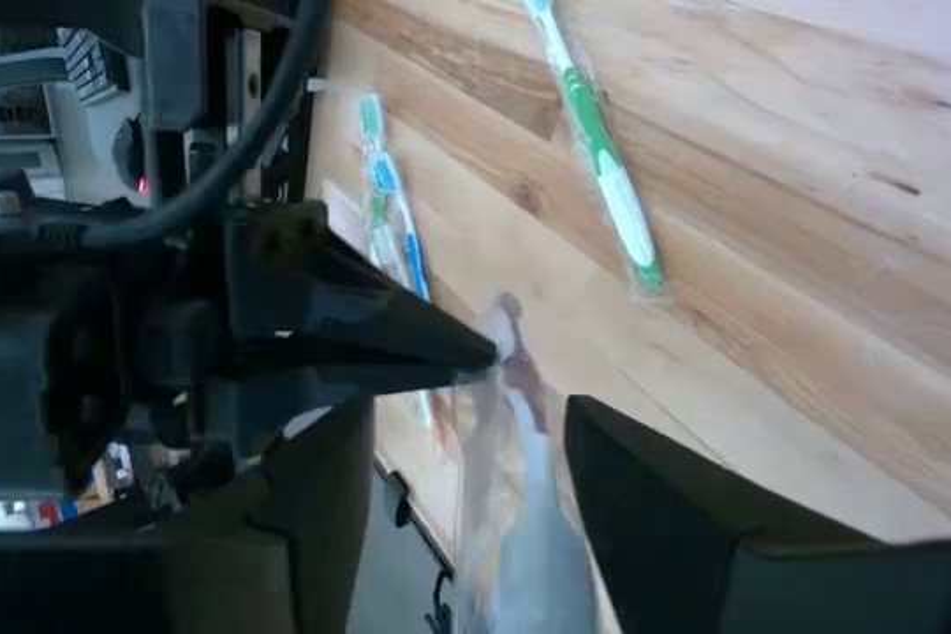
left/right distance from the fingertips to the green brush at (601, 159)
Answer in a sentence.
Seen from the wrist camera, the green brush at (601, 159) is offset from the fingertips by 8.4 cm right.

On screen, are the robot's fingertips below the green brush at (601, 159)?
Yes.

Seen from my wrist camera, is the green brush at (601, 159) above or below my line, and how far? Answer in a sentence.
Viewed through the wrist-mounted camera, the green brush at (601, 159) is displaced vertically from the gripper's boresight by 3.0 cm up.

